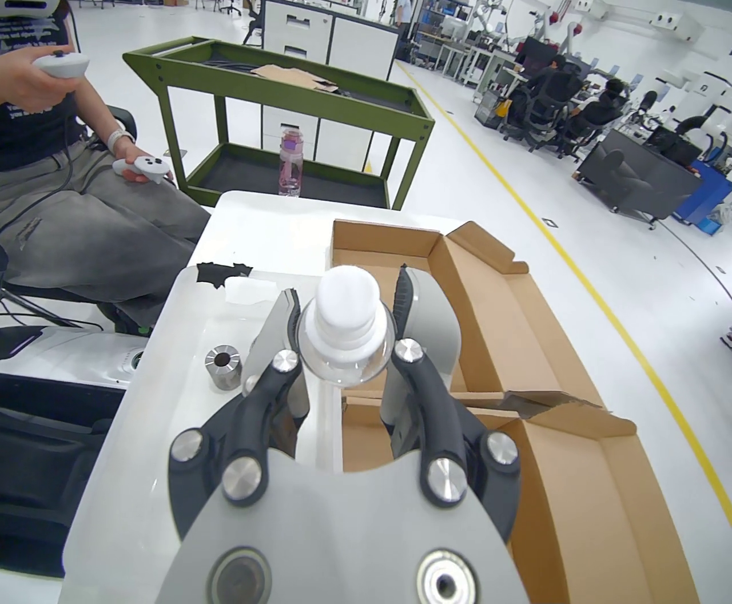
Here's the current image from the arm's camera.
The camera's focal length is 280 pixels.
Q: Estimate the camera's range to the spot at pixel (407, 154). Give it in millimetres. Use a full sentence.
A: Seen from the camera, the spot at pixel (407, 154) lies at a depth of 2551 millimetres.
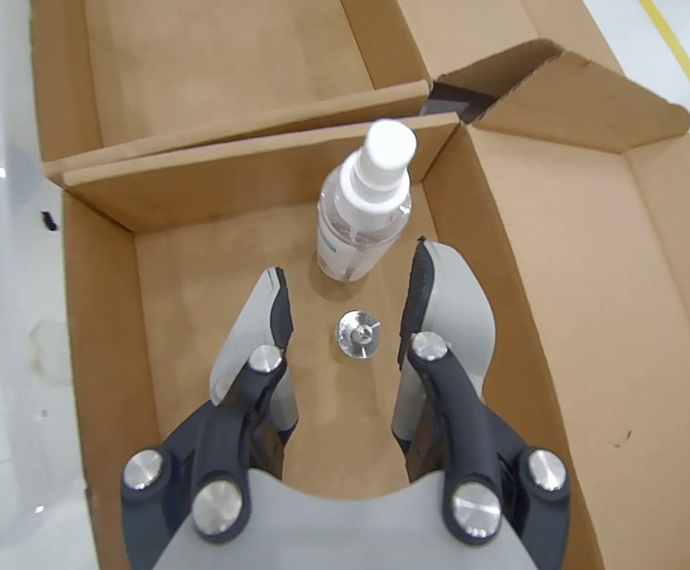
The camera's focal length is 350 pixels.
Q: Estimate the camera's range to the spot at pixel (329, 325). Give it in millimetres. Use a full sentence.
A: Seen from the camera, the spot at pixel (329, 325) lies at a depth of 234 millimetres.
